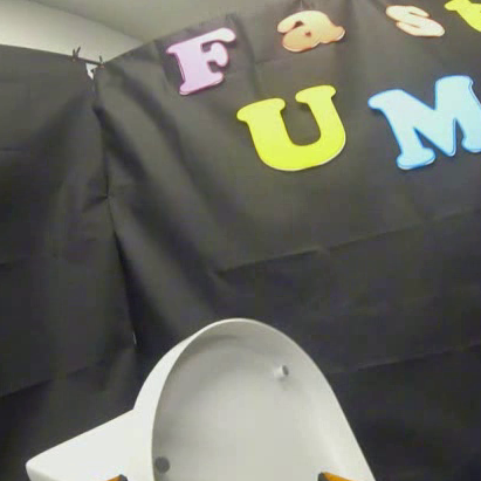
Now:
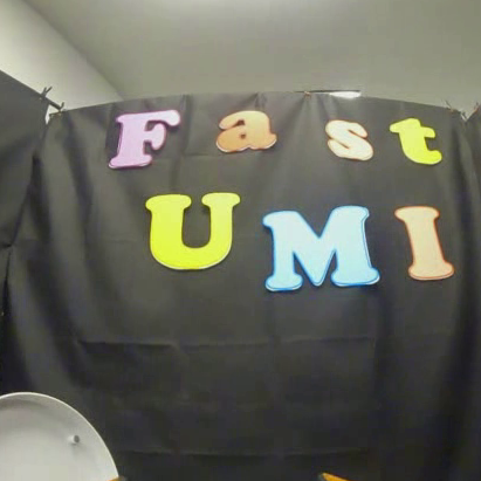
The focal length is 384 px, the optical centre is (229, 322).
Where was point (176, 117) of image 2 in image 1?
[229, 33]
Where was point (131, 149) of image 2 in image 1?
[197, 72]
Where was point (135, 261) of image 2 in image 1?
[247, 174]
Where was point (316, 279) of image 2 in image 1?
[448, 149]
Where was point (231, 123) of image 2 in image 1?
[289, 26]
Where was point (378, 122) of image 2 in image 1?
[431, 3]
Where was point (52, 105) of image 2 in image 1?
[89, 63]
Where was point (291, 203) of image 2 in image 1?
[390, 82]
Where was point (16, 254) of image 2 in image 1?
[116, 203]
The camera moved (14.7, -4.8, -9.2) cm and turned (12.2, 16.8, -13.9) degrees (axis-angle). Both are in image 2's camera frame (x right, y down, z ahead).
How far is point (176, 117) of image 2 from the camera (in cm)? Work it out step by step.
Same point in image 1: (229, 33)
Lens distortion: too large to triangulate
Depth ~ 144.1 cm
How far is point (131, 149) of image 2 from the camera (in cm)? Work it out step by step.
Same point in image 1: (197, 72)
Lens distortion: too large to triangulate
Depth ~ 138.2 cm
